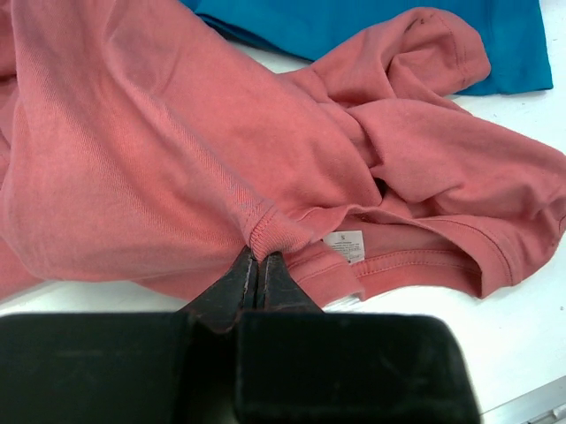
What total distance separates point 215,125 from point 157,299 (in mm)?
120

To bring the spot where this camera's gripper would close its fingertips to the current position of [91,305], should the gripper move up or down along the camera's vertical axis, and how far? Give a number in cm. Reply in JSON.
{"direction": "down", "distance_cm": 4.3}

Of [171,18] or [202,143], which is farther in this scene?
[171,18]

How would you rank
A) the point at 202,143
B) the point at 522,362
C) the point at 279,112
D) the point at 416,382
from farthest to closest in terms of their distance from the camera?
the point at 522,362
the point at 279,112
the point at 202,143
the point at 416,382

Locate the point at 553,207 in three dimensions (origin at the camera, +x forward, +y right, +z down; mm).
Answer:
(205, 165, -5)

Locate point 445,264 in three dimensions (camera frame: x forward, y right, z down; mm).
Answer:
(234, 115, 33)

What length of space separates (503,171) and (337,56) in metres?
0.13

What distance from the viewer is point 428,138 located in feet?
0.69

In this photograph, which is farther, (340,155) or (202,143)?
(340,155)

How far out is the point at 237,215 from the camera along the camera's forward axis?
142 mm

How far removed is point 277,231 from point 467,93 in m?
0.22

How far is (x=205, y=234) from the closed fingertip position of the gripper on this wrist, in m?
0.03

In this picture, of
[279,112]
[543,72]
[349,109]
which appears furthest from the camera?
[543,72]

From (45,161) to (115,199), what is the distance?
3.9 centimetres

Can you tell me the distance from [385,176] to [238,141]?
90mm

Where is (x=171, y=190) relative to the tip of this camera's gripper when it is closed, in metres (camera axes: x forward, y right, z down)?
(0.008, -0.042, -0.028)

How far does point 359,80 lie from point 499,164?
0.10 metres

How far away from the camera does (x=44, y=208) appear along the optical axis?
159 mm

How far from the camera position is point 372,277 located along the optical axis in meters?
0.23

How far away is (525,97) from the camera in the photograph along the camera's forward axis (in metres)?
0.27

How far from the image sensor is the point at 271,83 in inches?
7.76

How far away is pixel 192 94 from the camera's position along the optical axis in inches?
7.88

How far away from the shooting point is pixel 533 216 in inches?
8.25

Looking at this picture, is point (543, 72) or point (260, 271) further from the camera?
point (543, 72)

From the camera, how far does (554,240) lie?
0.21m

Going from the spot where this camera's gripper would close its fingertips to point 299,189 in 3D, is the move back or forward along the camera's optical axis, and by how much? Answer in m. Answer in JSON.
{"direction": "forward", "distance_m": 0.051}

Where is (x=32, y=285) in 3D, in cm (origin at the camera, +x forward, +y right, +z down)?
(22.2, -15.8, 4.6)
